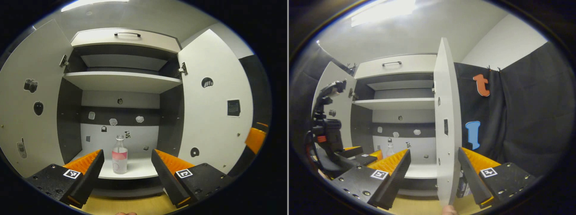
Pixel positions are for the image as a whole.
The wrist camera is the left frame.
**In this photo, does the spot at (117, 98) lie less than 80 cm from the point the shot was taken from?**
Yes.

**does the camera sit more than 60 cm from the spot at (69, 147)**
No.

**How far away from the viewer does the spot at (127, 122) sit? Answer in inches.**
About 21.2 in.

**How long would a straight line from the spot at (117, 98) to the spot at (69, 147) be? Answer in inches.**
About 16.0 in.

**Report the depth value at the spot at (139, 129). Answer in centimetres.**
About 54.9 cm.

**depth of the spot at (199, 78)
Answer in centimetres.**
About 25.5 cm.

